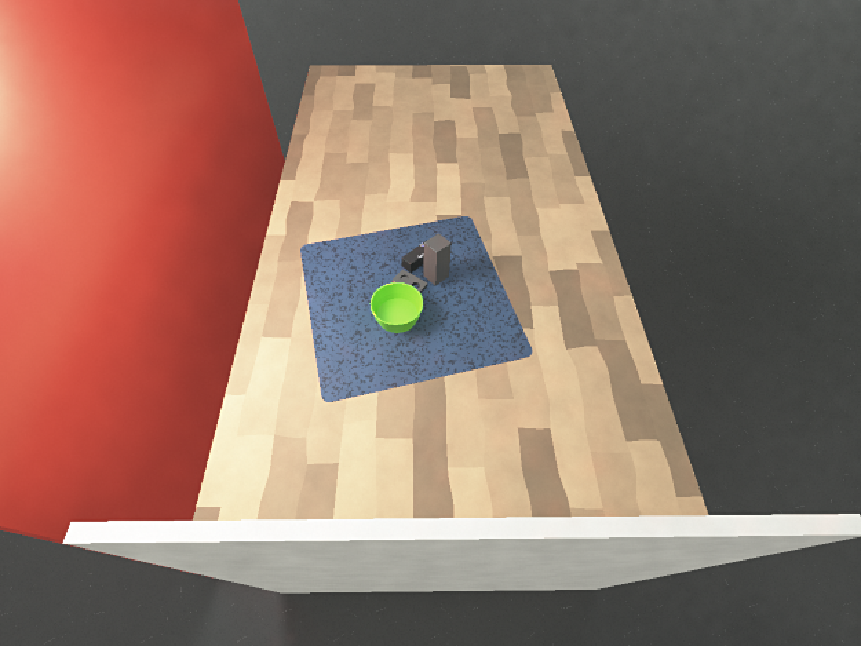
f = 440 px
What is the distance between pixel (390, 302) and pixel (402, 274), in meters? 0.08
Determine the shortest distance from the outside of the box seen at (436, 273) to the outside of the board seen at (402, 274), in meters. 0.01
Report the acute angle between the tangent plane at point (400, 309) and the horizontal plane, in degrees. 0
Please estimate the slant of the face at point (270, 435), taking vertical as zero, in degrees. 90
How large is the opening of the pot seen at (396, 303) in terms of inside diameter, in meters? 0.10
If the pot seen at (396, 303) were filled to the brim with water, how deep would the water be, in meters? 0.04
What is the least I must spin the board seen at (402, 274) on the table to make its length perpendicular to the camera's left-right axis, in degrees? 57
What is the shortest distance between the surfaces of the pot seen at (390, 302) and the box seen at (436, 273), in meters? 0.06
